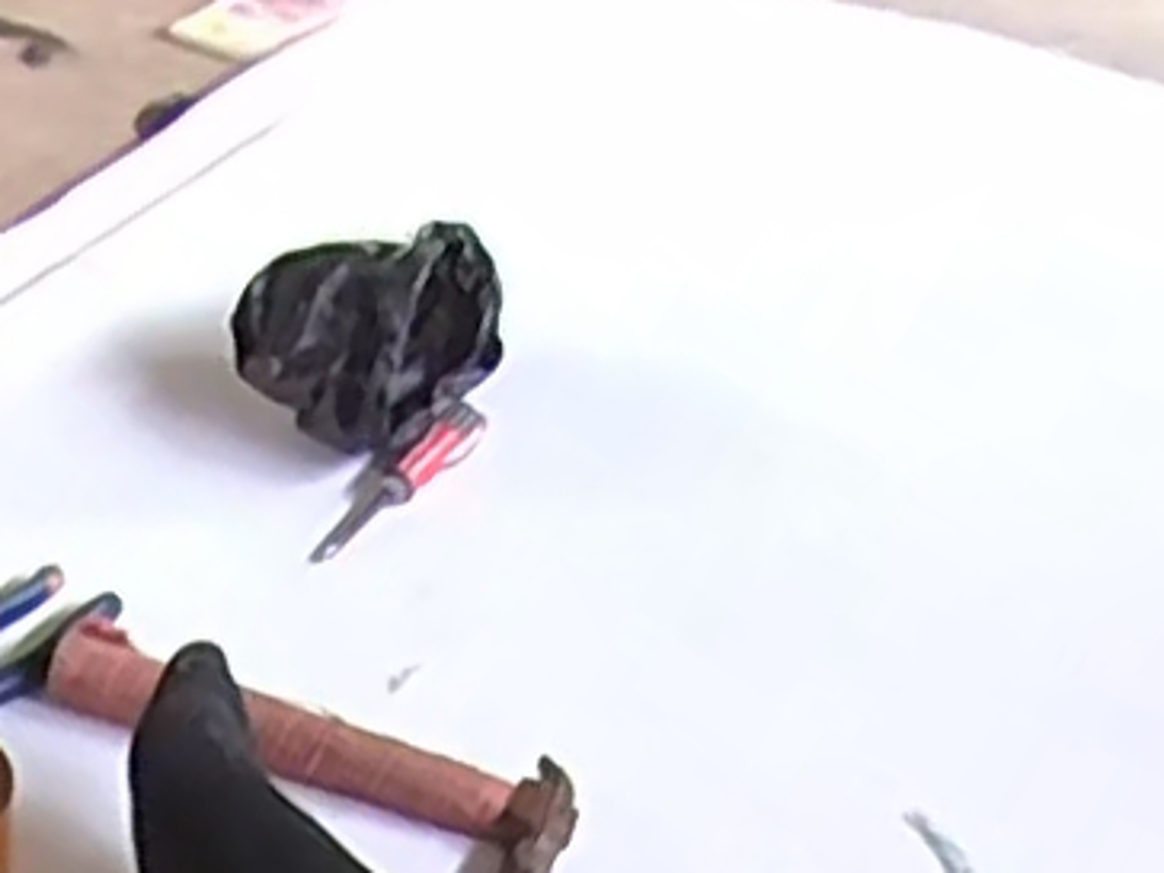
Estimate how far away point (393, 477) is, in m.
1.12
